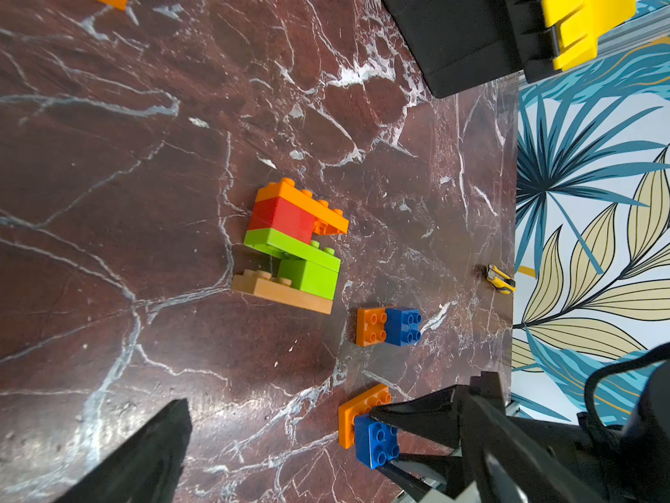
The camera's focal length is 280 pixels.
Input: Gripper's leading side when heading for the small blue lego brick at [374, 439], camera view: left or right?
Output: right
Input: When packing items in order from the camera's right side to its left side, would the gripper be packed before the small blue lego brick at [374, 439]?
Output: no
